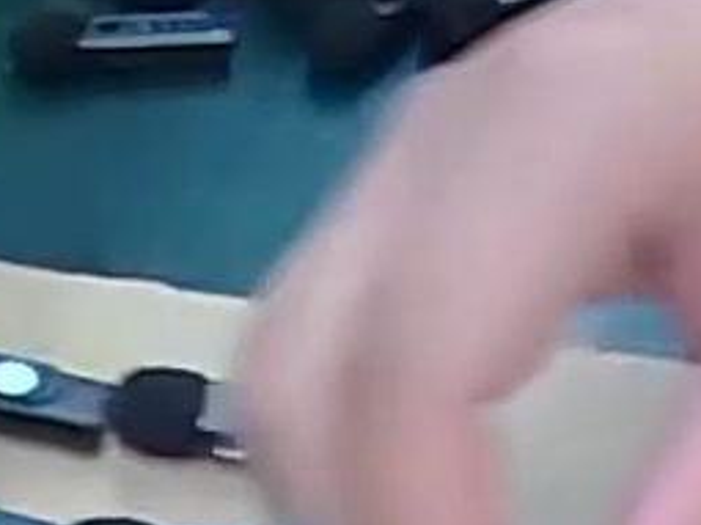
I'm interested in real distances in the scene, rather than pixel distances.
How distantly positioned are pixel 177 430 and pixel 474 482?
0.634ft

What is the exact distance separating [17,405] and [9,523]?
3.2 centimetres

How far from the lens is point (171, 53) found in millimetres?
500

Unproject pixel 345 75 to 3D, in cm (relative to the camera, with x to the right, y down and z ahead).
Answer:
(-0.2, -5.4, 50.2)

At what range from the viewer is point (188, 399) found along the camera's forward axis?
38.2 cm

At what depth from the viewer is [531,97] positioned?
8.20 inches

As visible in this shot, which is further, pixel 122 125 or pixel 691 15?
pixel 122 125

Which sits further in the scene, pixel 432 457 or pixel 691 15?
pixel 691 15

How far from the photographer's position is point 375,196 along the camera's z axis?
0.212m

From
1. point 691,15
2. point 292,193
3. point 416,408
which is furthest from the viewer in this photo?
point 292,193

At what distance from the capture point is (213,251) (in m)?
0.490

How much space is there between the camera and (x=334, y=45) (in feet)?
1.656

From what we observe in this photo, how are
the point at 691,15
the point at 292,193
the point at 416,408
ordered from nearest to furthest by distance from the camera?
1. the point at 416,408
2. the point at 691,15
3. the point at 292,193

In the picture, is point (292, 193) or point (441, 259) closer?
point (441, 259)

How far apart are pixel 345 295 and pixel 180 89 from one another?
12.04 inches

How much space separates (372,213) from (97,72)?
30.5cm

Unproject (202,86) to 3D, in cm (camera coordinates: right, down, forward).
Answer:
(-4.3, -5.1, 50.2)

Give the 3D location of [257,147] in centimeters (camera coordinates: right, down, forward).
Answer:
(-2.7, -3.3, 49.8)

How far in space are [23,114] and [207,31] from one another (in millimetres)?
59

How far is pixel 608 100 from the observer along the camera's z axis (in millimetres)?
205

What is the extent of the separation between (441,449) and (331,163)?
30.5 cm

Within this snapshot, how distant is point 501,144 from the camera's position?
0.679ft

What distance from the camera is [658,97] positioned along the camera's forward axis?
20.8cm
